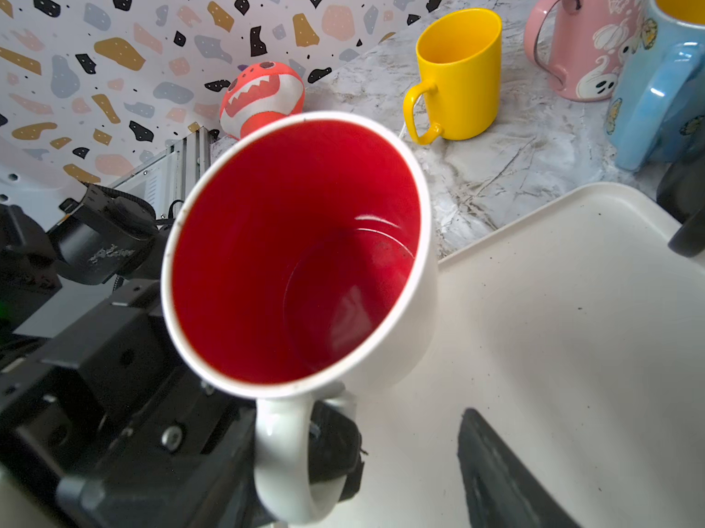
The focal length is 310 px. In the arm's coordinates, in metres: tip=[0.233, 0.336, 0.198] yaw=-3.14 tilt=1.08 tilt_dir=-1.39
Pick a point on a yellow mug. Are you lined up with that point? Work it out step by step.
Yellow mug: pixel (461, 42)
Going straight down, the gripper lands at: (433, 451)
Error right in the image ≈ 0.088 m
Error up in the image ≈ 0.347 m
Image right, in the arm's axes = (cos(yaw), sin(yaw)) = (cos(-3.14), sin(-3.14)) = (-1.000, -0.002)
Image up, in the arm's axes = (-sin(yaw), cos(yaw)) = (0.002, -1.000)
Move = error right × image right + error up × image up = 0.088 × (-1.000, -0.002) + 0.347 × (0.002, -1.000) = (-0.087, -0.347) m
Target = tip + move = (0.233, 0.336) + (-0.087, -0.347) = (0.146, -0.011) m
Length of the move = √((-0.087)² + (-0.347)²) = 0.358 m
Lined up (within 0.02 m)? 0.358 ≥ 0.02, so no
